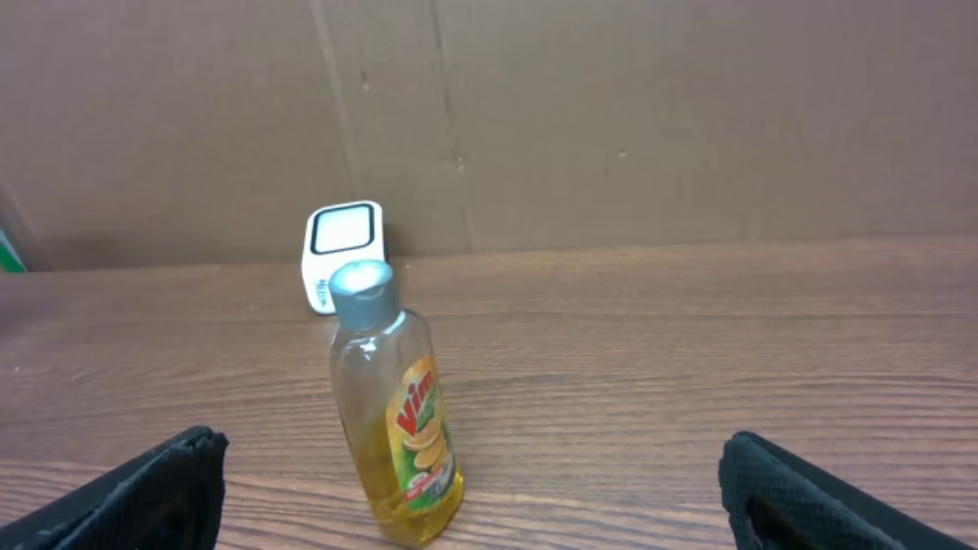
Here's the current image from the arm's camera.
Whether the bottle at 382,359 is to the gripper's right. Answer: no
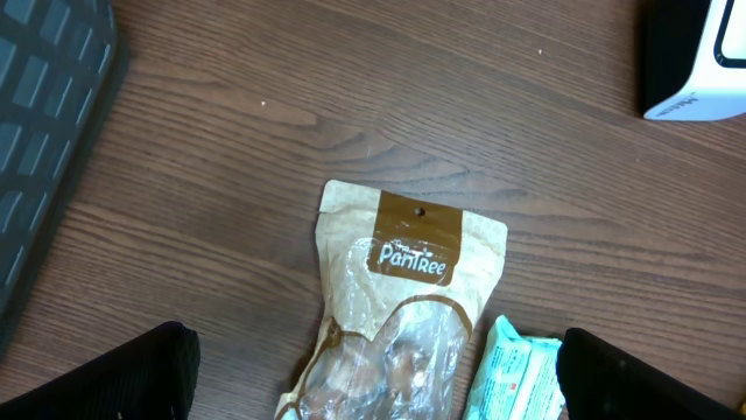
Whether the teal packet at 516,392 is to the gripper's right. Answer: yes
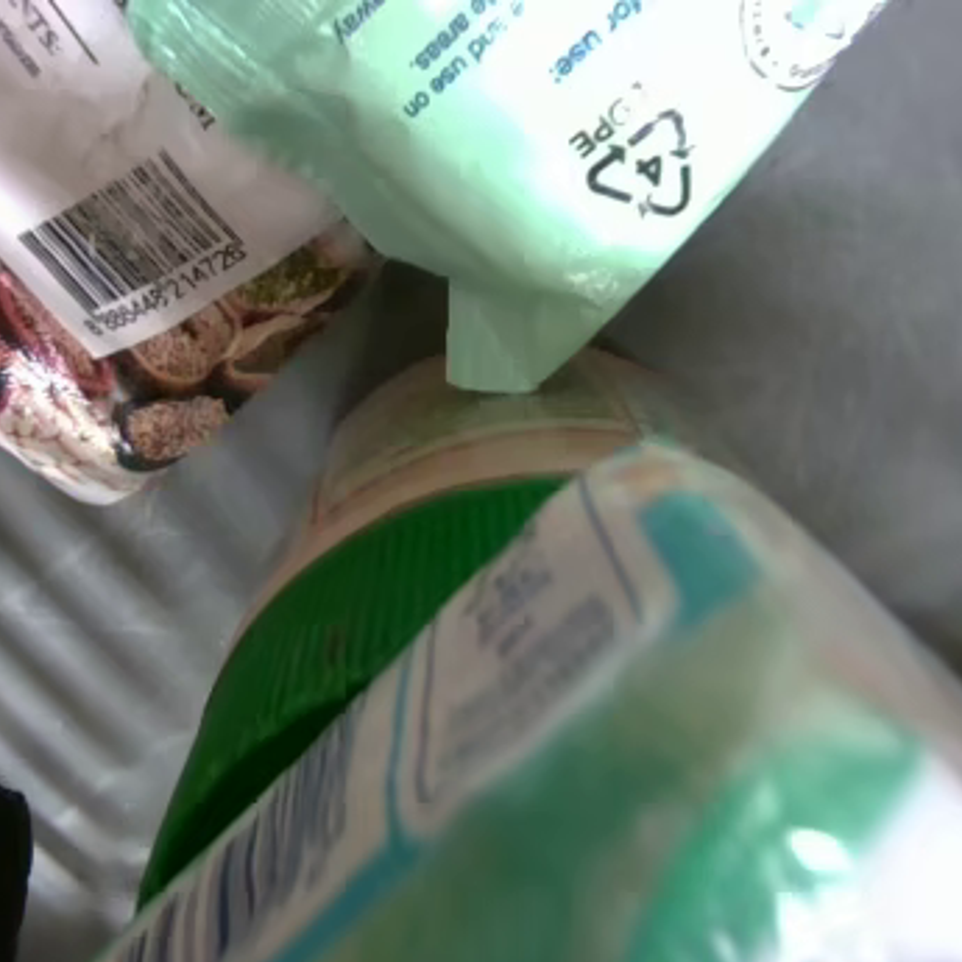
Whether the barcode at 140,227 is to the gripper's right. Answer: no
